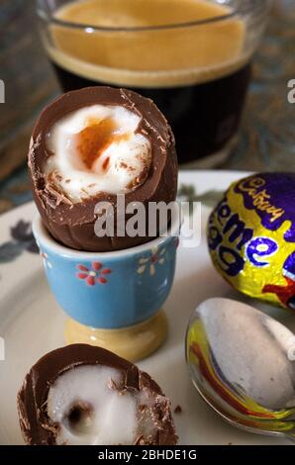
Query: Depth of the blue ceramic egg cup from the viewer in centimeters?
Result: Around 29.7 cm.
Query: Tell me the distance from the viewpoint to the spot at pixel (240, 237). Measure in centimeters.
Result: I'd estimate 31.5 cm.
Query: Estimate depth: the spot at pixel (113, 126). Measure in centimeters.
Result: Its depth is about 29.2 cm.
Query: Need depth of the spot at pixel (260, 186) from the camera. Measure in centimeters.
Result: It's roughly 32.4 cm from the lens.
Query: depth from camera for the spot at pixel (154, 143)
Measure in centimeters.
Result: About 28.9 cm.
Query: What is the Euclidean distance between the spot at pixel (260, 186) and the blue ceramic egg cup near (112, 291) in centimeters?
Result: Around 6.4 cm, point to point.
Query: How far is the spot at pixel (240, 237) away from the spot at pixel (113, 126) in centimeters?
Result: It's about 5.7 cm.
